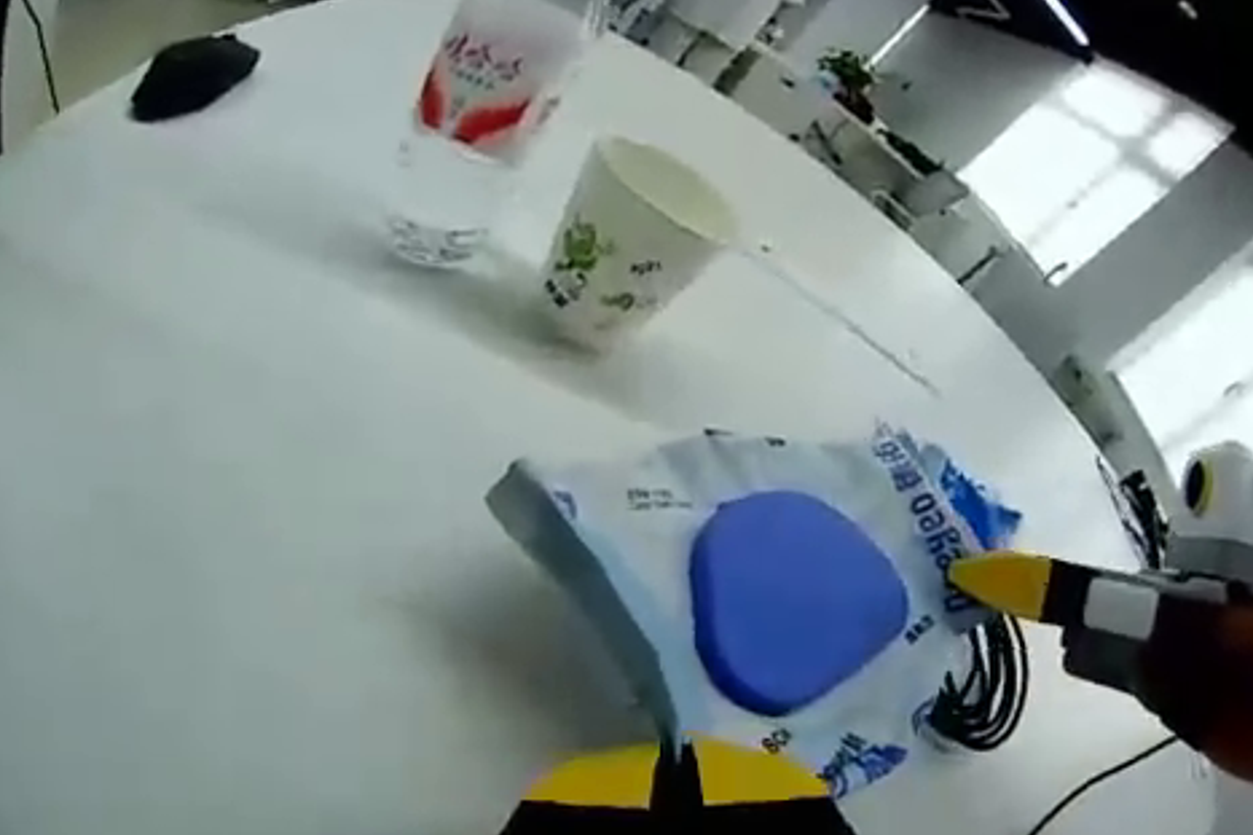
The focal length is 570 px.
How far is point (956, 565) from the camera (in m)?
0.22
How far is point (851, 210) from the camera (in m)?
0.76
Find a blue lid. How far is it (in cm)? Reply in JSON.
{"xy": [800, 600], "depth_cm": 16.9}
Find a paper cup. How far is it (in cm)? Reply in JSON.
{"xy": [645, 224], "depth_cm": 19.3}
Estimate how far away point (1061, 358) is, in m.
1.51
